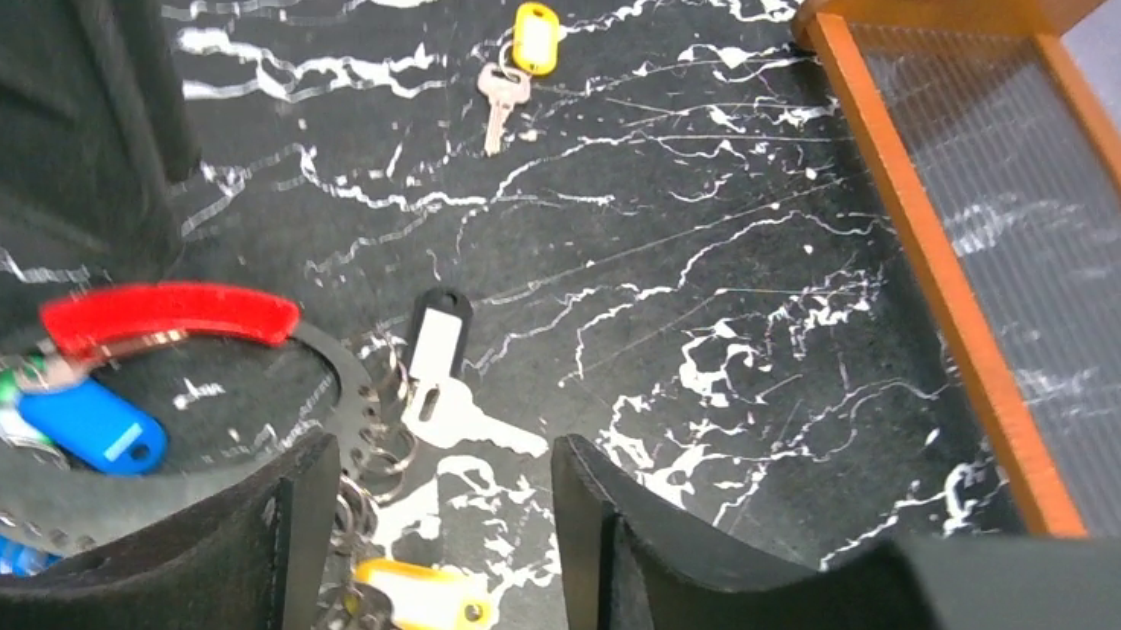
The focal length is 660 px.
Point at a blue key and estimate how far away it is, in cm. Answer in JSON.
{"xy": [110, 434], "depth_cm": 20.6}
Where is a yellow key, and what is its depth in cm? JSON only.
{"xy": [440, 601], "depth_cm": 21.7}
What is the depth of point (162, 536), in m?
0.086
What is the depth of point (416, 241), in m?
0.269
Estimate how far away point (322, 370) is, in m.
0.240
